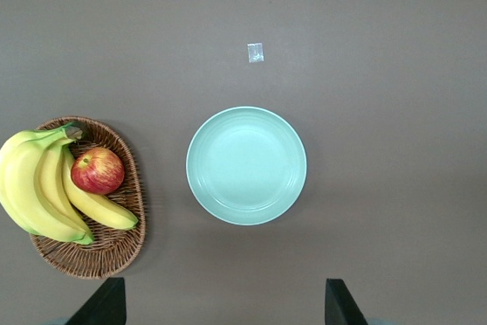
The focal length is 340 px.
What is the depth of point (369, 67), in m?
0.552
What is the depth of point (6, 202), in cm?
49.2
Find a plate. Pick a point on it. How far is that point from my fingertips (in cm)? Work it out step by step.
Where the fingertips would meet: at (226, 285), depth ~ 16.4 cm
Plate: at (246, 154), depth ~ 57.2 cm
Forward = object depth - fingertip depth = 57.2 - 16.4 = 40.8 cm
Right of the fingertips ~ 0.8 cm
Down from the fingertips ~ -6.8 cm
Straight-line distance = sqrt(forward**2 + right**2 + down**2) = sqrt(40.8**2 + 0.8**2 + (-6.8)**2) = 41.4 cm
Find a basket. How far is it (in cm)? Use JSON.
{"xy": [114, 249], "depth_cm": 59.1}
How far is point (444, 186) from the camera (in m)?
0.572
